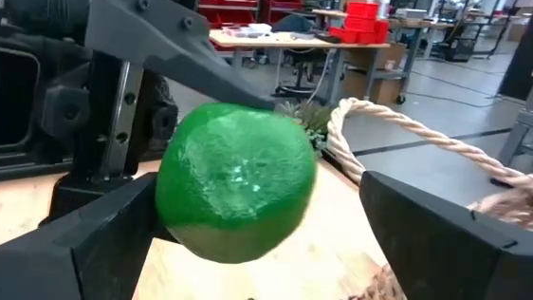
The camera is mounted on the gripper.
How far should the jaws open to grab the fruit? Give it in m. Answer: 0.043 m
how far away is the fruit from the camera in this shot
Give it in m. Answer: 0.080 m
